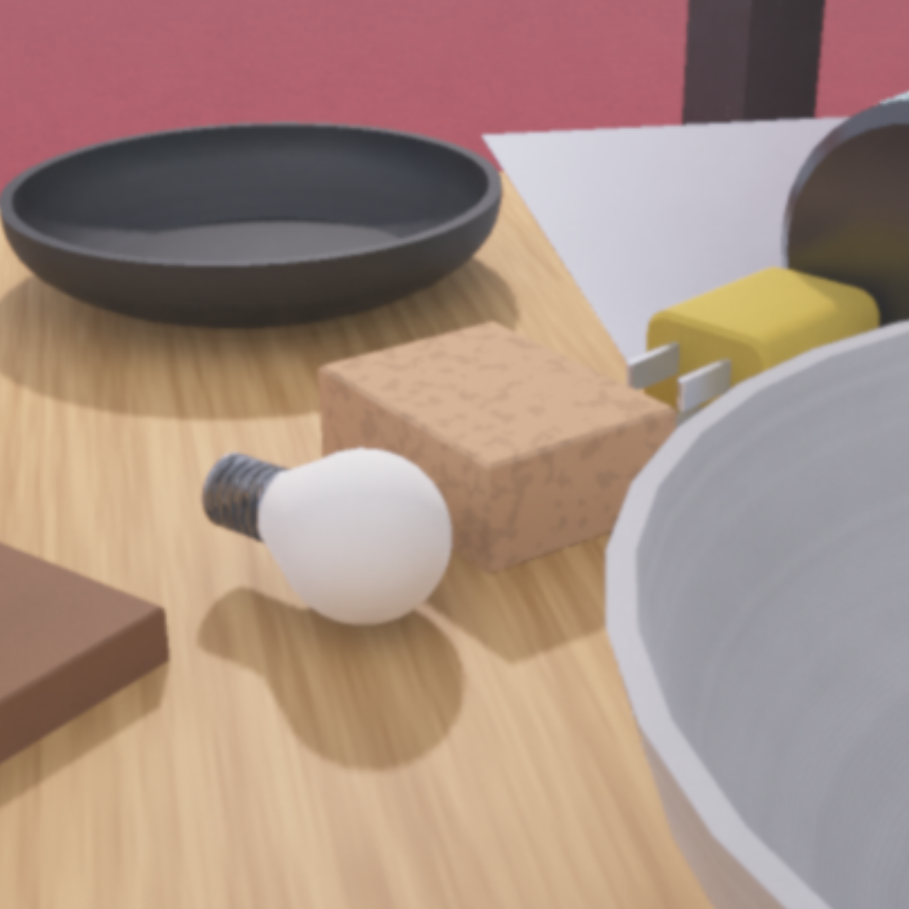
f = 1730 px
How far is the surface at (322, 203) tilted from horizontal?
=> 29 degrees
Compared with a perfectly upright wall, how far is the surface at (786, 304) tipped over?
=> 90 degrees
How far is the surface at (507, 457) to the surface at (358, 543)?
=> 1.5 inches
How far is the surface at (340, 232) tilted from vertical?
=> 89 degrees
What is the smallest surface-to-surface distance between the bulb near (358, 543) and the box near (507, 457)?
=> 0.4 inches
